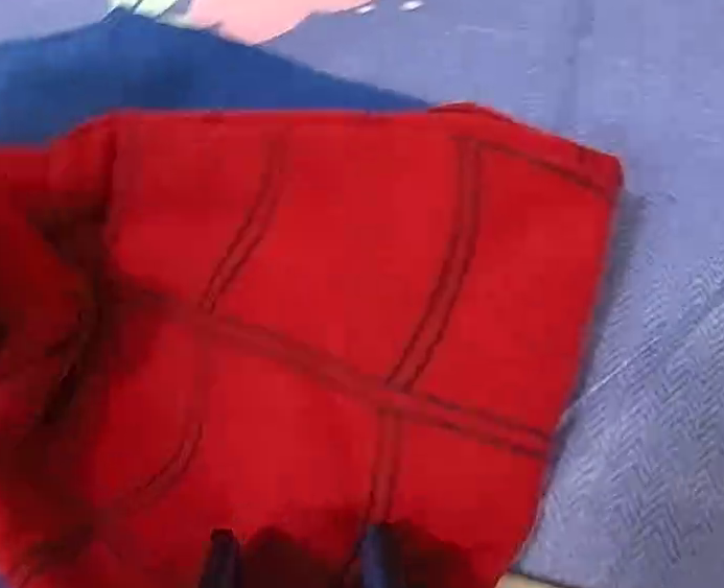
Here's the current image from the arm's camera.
(1) depth from camera for the spot at pixel column 448, row 581
Report lengths in inches.
Solution: Around 5 in.
(2) need distance the spot at pixel column 721, row 372 to the spot at pixel column 40, row 463
Report lengths in inches.
Solution: Straight line: 7 in.
(3) How far is the spot at pixel column 242, row 77 from me, looking through this camera (inches)?
Solution: Roughly 8 in.
(4) Compute the depth of the spot at pixel column 40, row 463 in camera coordinates. Report lengths in inches.
Solution: Maybe 5 in.
(5) From the camera, how far is the spot at pixel column 195, row 468 (inches)?
Solution: 5 in or so.
(6) Say whether the spot at pixel column 721, row 372 is located less than 8 in from the camera that shot this. Answer yes or no.
Solution: Yes.
